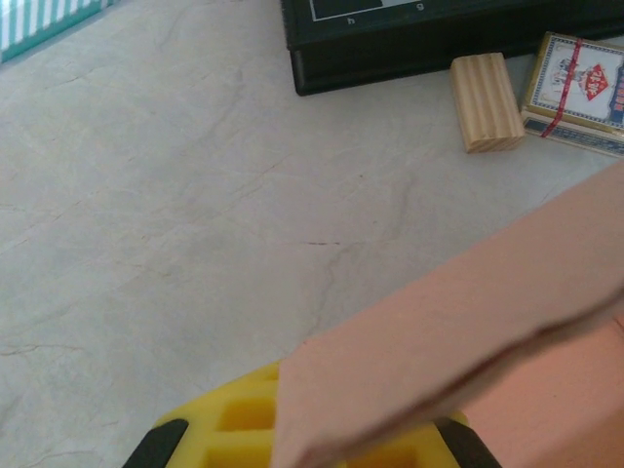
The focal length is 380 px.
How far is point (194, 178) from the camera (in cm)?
24.4
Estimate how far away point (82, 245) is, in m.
0.238
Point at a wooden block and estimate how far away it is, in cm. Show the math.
Position in the image: (490, 121)
Edges: (458, 108), (514, 97)
Size in the image = sqrt((514 - 458)**2 + (108 - 97)**2) = 57 px
Real size ~ 3.2 cm
Distance = focal length * real size / size in the image = 380 * 3.2 / 57 = 21.3 cm
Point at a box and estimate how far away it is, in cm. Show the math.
Position in the image: (572, 106)
Edges: (569, 144), (595, 42)
Size in the image = sqrt((595 - 569)**2 + (144 - 42)**2) = 105 px
Real size ~ 6.1 cm
Distance = focal length * real size / size in the image = 380 * 6.1 / 105 = 22.1 cm
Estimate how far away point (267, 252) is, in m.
0.222
